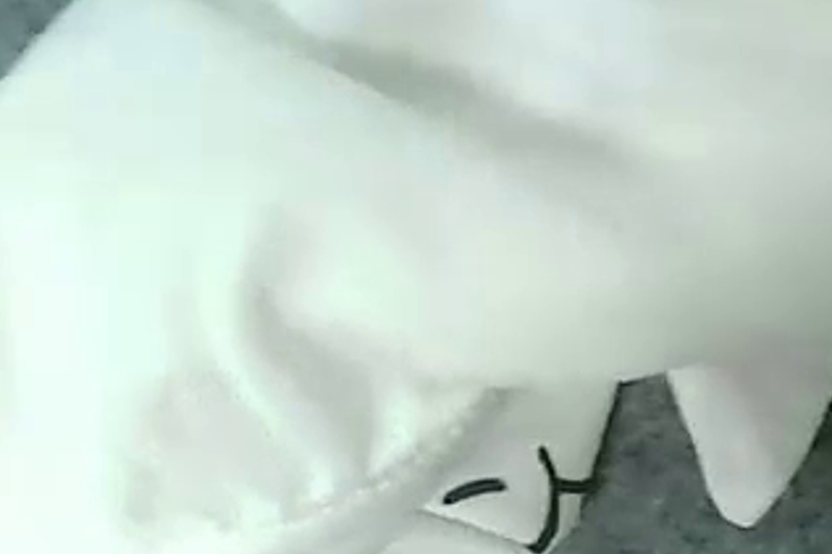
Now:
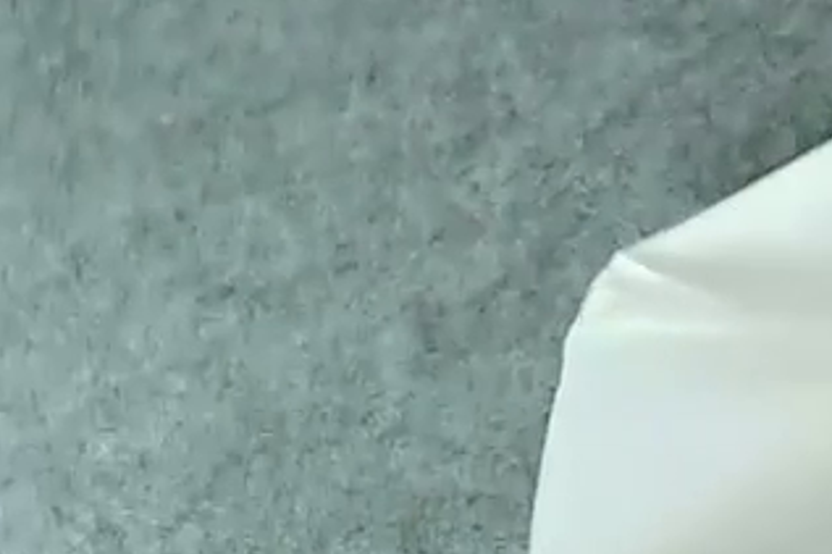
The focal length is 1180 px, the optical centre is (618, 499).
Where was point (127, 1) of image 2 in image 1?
out of view
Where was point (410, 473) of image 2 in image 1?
hidden
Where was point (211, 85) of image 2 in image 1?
out of view
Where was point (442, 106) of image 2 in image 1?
out of view
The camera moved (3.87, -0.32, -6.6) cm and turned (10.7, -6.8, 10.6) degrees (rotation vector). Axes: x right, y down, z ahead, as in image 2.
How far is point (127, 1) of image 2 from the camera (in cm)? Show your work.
Match in image 1: out of view, so can't triangulate
Depth by eye ≈ 30.0 cm
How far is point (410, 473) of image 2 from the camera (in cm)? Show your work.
Match in image 1: hidden, so can't triangulate
Depth by eye ≈ 27.5 cm
